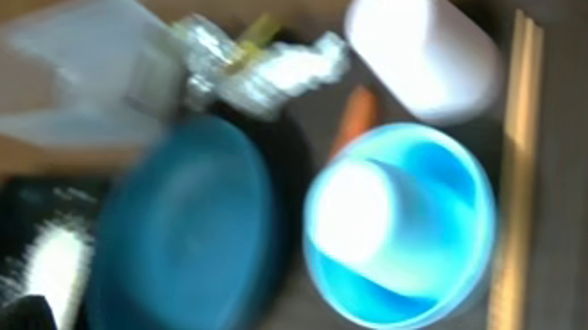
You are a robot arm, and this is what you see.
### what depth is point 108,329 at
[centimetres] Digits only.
49.1

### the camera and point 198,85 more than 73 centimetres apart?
No

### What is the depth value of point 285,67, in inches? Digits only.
19.0

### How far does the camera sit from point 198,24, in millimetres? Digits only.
578

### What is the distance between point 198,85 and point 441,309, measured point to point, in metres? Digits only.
0.354

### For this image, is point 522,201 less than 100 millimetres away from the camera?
No

